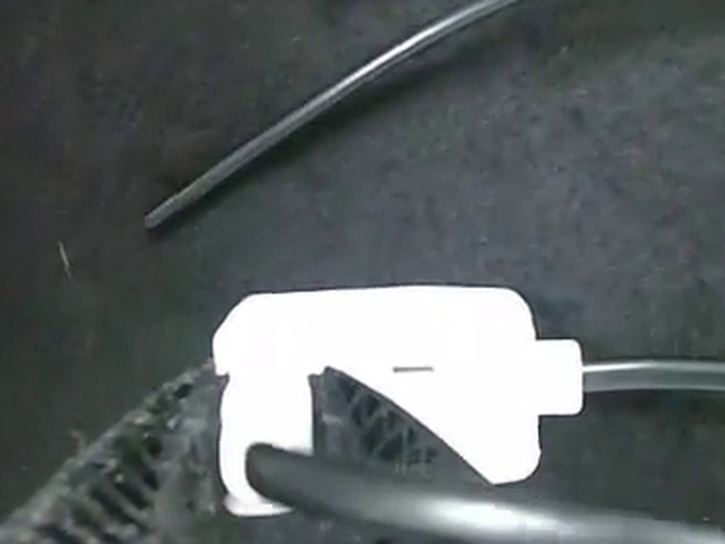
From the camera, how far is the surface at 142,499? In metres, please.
0.102

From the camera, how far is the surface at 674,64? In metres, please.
0.139

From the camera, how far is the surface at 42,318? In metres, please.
0.149

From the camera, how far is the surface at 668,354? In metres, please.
0.151

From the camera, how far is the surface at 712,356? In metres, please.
0.151

